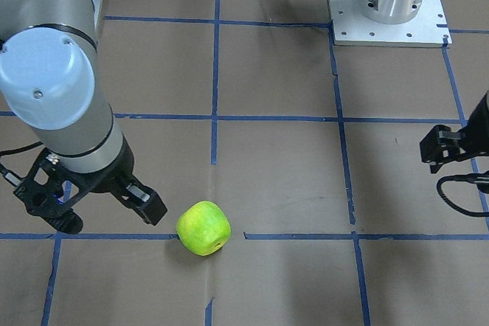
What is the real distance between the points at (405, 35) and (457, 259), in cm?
48.5
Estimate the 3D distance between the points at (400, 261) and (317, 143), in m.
0.257
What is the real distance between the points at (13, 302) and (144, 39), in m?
0.557
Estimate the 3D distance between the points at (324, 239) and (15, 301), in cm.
49.7
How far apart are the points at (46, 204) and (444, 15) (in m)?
0.943
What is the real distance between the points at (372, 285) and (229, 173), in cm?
30.8
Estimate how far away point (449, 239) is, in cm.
86.9
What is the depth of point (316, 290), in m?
0.820
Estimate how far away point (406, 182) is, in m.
0.925
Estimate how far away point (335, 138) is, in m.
0.958
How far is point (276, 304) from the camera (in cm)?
80.2
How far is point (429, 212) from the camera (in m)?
0.895
